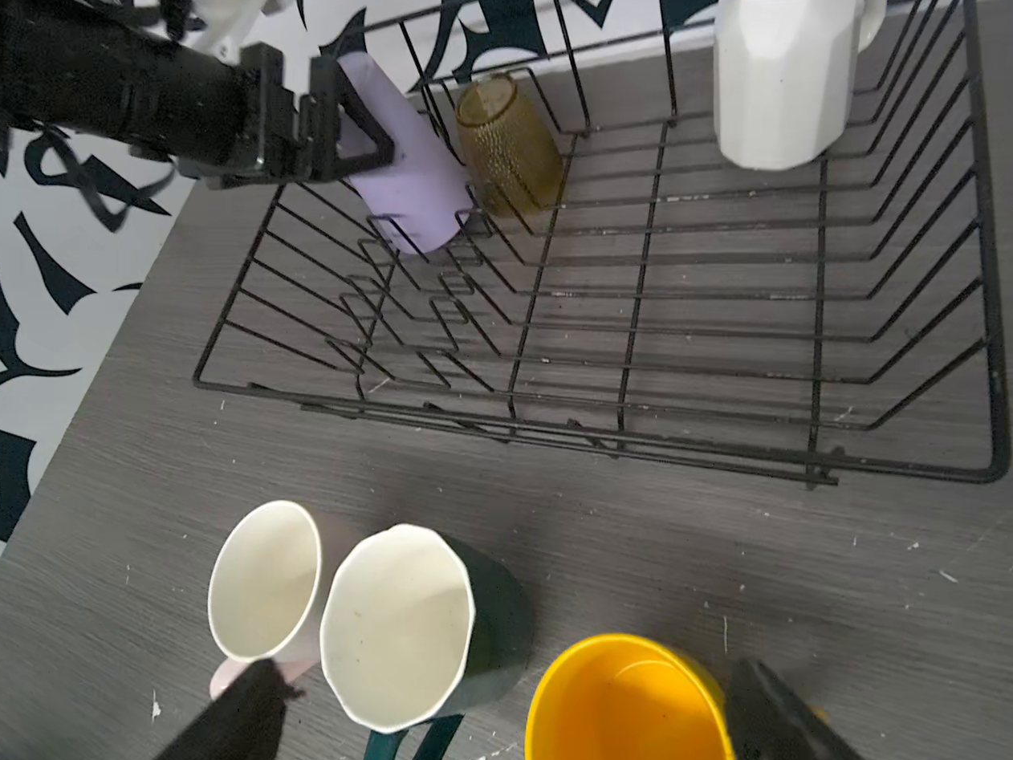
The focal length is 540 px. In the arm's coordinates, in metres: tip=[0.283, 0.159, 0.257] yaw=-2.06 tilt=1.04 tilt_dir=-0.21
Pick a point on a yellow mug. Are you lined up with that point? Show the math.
Yellow mug: at (632, 740)
Where the gripper would land if lowered vertically: (691, 693)
Gap right in the picture ~ -0.034 m
Gap up in the picture ~ -0.021 m
Picture right, in the arm's axes = (cos(yaw), sin(yaw)) = (cos(-2.06), sin(-2.06)) = (-0.470, -0.883)
Picture up, in the arm's axes = (-sin(yaw), cos(yaw)) = (0.883, -0.470)
Move = gap right * picture right + gap up * picture up = -0.034 * (-0.470, -0.883) + (-0.021) * (0.883, -0.470) = (-0.003, 0.040) m
Goal = tip + move = (0.283, 0.159) + (-0.003, 0.040) = (0.280, 0.199) m
Length of the move = sqrt((-0.003)**2 + 0.040**2) = 0.040 m
Lined up (within 0.02 m)? 0.040 >= 0.02, so no
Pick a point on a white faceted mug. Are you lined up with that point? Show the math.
White faceted mug: at (785, 50)
Where the gripper would land if lowered vertically: (691, 693)
Gap right in the picture ~ 0.114 m
Gap up in the picture ~ 0.290 m
Picture right, in the arm's axes = (cos(yaw), sin(yaw)) = (cos(-2.06), sin(-2.06)) = (-0.470, -0.883)
Picture up, in the arm's axes = (-sin(yaw), cos(yaw)) = (0.883, -0.470)
Move = gap right * picture right + gap up * picture up = 0.114 * (-0.470, -0.883) + 0.290 * (0.883, -0.470) = (0.202, -0.237) m
Goal = tip + move = (0.283, 0.159) + (0.202, -0.237) = (0.485, -0.078) m
Length of the move = sqrt(0.202**2 + (-0.237)**2) = 0.311 m
Lined up (within 0.02 m)? 0.311 >= 0.02, so no
